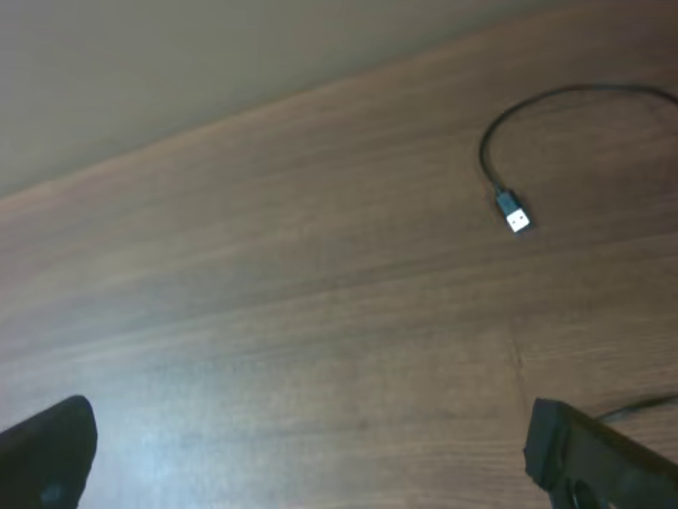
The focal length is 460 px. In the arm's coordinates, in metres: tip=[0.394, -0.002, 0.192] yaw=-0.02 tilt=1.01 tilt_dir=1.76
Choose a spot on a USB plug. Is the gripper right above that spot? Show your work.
USB plug: pixel (513, 211)
Spot straight below the gripper: (431, 493)
Offset right in the image: about 0.078 m
Offset up in the image: about 0.176 m
Image right, in the arm's axes = (cos(yaw), sin(yaw)) = (cos(-0.02), sin(-0.02)) = (1.000, -0.020)
Image up, in the arm's axes = (-sin(yaw), cos(yaw)) = (0.020, 1.000)
Move = offset right * image right + offset up * image up = 0.078 * (1.000, -0.020) + 0.176 * (0.020, 1.000) = (0.082, 0.174) m
Goal = tip + move = (0.394, -0.002) + (0.082, 0.174) = (0.476, 0.172) m
Distance to move = sqrt(0.082^2 + 0.174^2) = 0.192 m
Lined up (within 0.02 m)? 0.192 >= 0.02, so no
